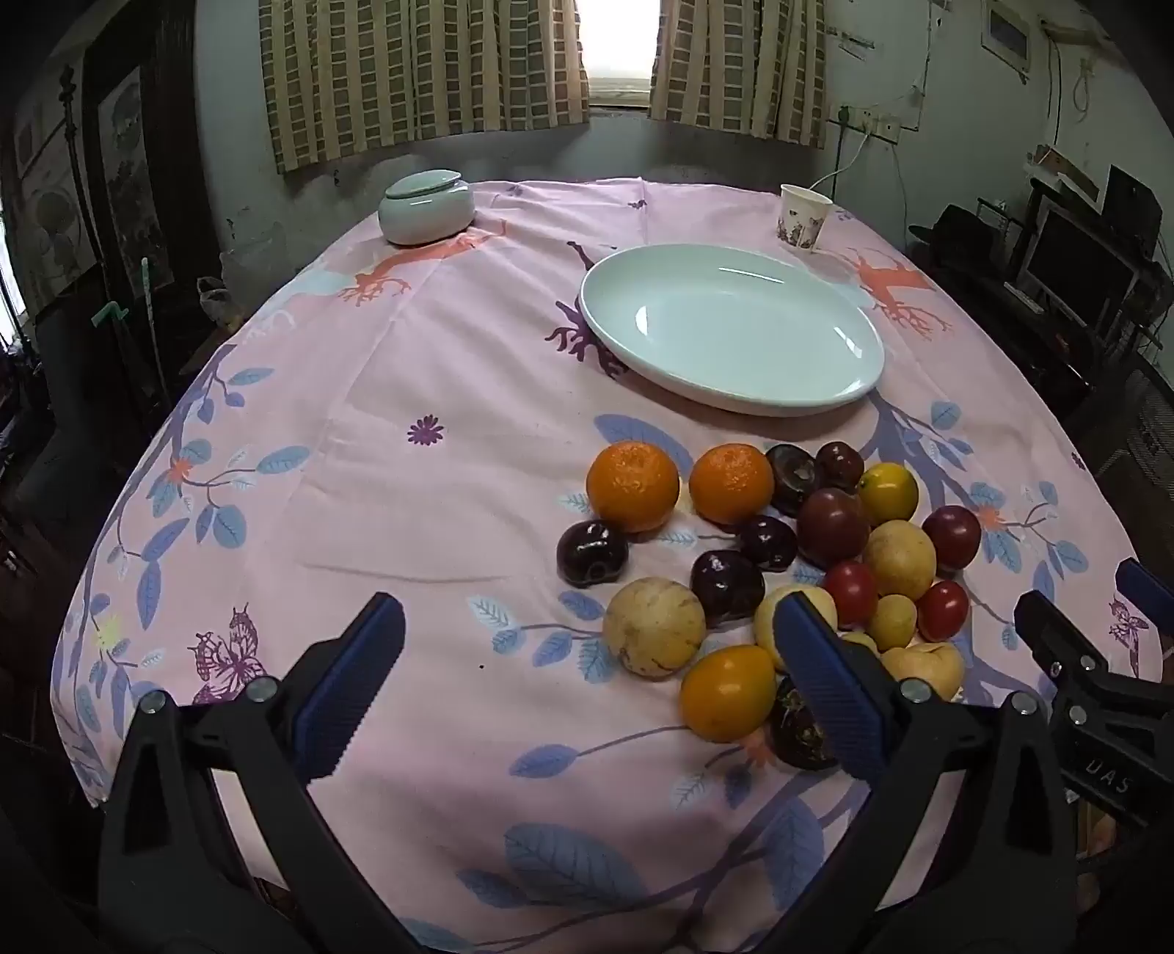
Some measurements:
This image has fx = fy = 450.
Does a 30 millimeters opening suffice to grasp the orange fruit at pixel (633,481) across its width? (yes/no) no
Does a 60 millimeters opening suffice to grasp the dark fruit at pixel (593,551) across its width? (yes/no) yes
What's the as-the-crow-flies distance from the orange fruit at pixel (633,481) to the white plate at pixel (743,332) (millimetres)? 217
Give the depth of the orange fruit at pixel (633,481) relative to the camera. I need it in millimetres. 211
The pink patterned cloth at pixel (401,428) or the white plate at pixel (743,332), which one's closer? pink patterned cloth
